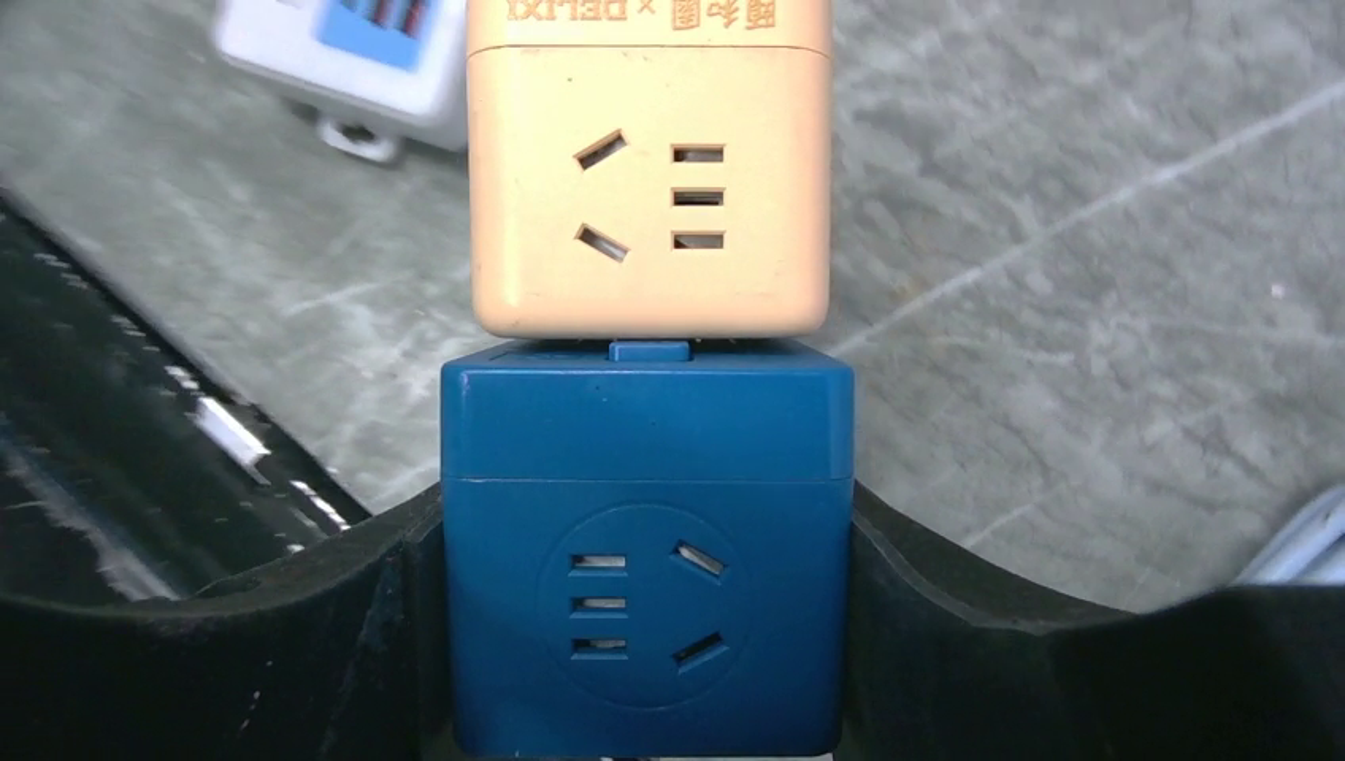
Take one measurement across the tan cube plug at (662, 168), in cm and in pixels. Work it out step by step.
Real size ≈ 5.4 cm
Opposite edges: (470, 168), (830, 168)
Apparent size = 830 - 470 = 360 px
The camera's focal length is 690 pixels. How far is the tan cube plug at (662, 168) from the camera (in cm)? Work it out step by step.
Depth = focal length × real size / apparent size = 690 × 5.4 / 360 = 10.4 cm
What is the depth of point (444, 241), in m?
0.24
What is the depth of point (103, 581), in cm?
24.4
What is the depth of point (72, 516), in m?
0.24
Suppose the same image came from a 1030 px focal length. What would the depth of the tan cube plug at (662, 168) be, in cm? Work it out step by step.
Depth = focal length × real size / apparent size = 1030 × 5.4 / 360 = 15.4 cm
